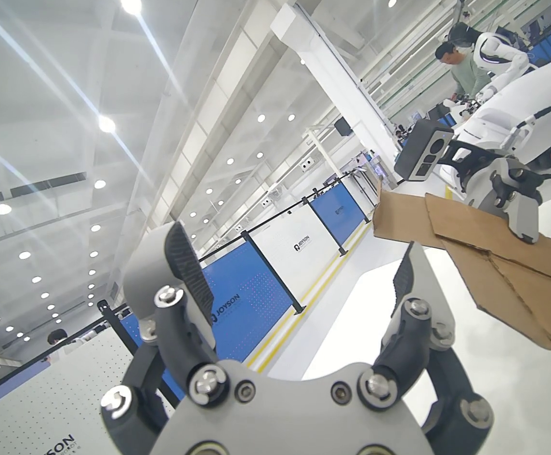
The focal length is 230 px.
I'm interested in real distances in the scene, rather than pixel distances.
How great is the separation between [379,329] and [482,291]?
432 mm

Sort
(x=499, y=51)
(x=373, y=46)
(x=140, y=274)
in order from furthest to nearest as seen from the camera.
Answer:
(x=373, y=46) → (x=499, y=51) → (x=140, y=274)

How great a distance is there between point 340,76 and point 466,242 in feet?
17.277

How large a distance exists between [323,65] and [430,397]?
5.303 m

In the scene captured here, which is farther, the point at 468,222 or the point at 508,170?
the point at 508,170

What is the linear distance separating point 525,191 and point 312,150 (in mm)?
6786

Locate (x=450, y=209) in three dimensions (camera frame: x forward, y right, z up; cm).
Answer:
(18.5, 14.9, 1.6)

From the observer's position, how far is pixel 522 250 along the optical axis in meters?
0.149

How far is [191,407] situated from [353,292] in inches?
29.70

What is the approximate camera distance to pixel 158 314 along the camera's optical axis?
0.261ft

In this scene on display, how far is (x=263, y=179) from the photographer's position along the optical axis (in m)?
6.868

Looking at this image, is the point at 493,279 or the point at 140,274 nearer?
the point at 140,274

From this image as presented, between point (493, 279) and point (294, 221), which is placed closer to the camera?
point (493, 279)

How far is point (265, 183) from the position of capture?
684.2 cm

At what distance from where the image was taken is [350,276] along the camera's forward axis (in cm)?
287.5

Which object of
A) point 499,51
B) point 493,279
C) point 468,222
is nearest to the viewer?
point 493,279

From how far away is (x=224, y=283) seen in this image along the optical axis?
2.401 m

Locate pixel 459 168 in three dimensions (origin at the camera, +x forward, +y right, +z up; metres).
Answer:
(0.278, 0.239, 0.077)

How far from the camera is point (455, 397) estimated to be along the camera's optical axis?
0.061 m

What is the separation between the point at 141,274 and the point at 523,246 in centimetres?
25.2

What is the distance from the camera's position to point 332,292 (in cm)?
280.0

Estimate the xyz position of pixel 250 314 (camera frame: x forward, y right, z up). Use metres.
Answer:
(2.427, -0.264, -0.925)

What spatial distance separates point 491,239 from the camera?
15.6 centimetres
